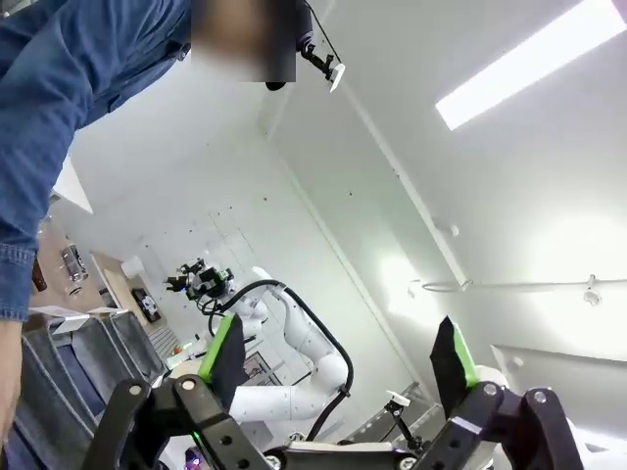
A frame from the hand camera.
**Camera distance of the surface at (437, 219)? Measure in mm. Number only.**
2389

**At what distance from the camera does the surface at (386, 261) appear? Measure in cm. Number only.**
324.4

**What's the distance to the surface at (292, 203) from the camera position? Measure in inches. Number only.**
153.5

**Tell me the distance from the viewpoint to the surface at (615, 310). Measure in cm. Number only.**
141.8

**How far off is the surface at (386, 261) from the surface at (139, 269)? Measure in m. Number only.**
2.147

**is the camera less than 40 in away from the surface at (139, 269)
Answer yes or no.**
No.

